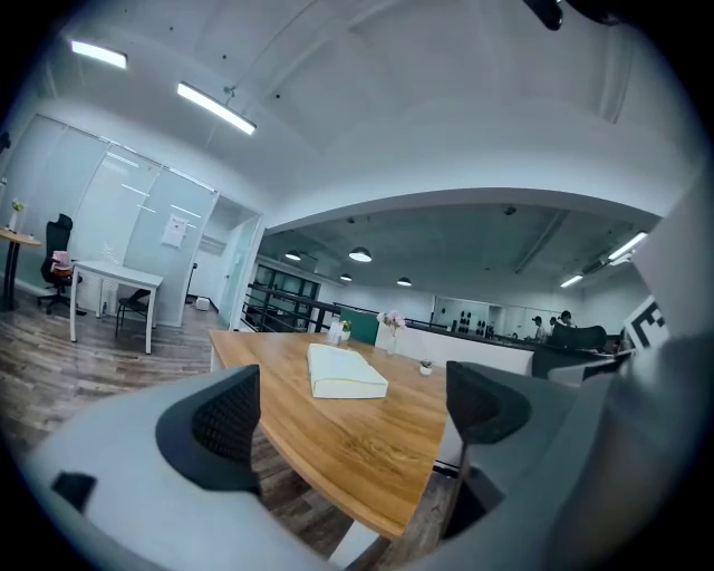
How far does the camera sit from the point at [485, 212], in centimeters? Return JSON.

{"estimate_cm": 262.7}

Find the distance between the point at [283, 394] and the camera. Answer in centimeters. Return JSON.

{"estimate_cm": 40.3}

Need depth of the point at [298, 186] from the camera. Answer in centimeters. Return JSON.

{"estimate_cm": 276.9}

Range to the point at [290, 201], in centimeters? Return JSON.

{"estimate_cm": 280.8}

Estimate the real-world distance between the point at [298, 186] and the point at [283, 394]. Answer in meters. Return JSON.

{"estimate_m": 3.297}

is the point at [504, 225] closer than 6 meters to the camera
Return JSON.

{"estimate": true}

